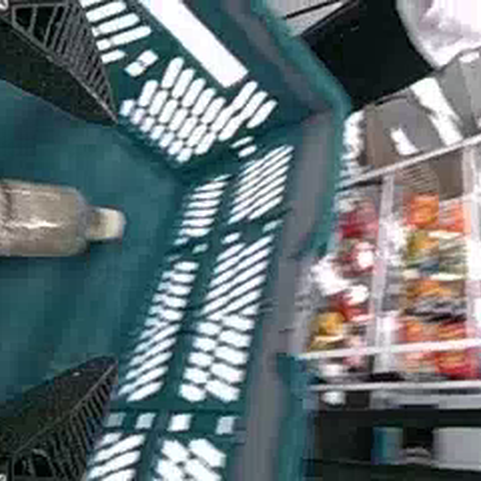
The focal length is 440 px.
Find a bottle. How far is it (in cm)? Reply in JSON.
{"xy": [13, 217], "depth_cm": 35.1}
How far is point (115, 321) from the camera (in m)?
0.447
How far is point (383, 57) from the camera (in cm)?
141.0
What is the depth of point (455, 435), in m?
1.871
